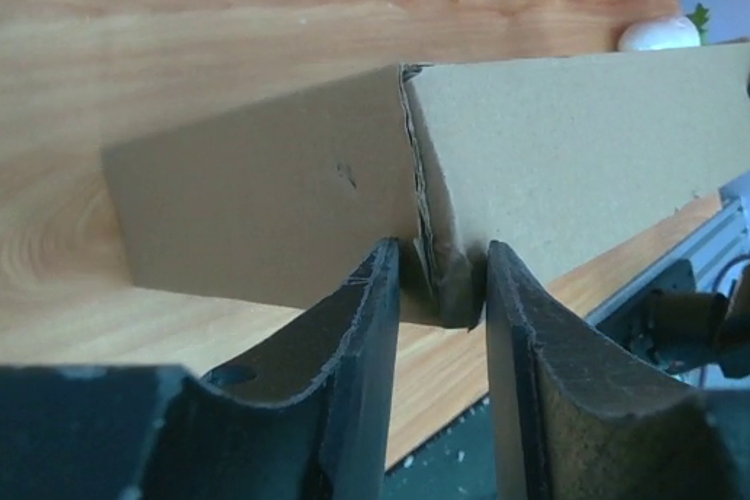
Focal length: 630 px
how far do the fingers have to go forward to get to the box seen at (544, 154)
Answer in metres. Reply in plain English.

Projected onto the approach axis, the distance from the fingertips to the box seen at (544, 154) comes to 0.035m.

How far left or right should I steer the arm to line up with the box seen at (544, 154) in metres? Reply in plain English.

Measured sideways from the fingers, the position of the box seen at (544, 154) is 0.029m to the right.

